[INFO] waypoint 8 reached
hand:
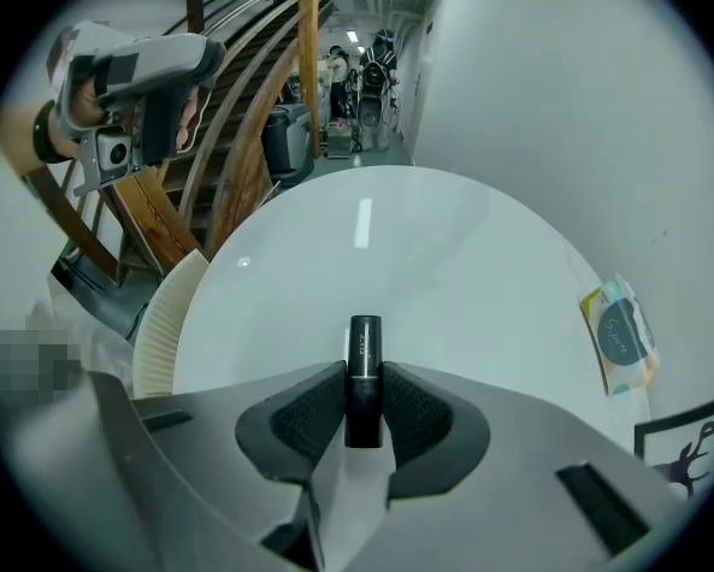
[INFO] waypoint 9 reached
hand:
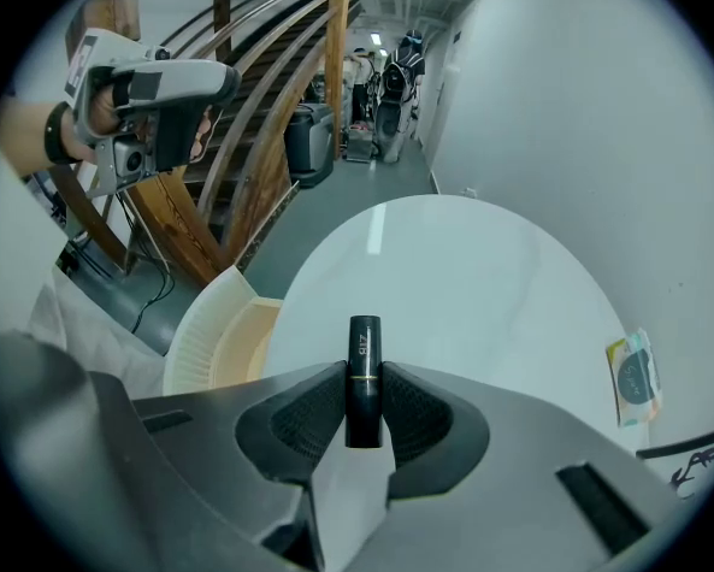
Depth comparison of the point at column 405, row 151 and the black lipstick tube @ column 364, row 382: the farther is the point at column 405, row 151.
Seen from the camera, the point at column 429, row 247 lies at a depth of 20 cm.
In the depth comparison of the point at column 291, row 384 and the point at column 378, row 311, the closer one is the point at column 291, row 384.
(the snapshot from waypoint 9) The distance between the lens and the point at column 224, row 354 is 26 cm.
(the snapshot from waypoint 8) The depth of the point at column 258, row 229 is 19 cm.
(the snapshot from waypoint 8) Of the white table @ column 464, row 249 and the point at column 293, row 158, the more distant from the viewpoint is the point at column 293, row 158.
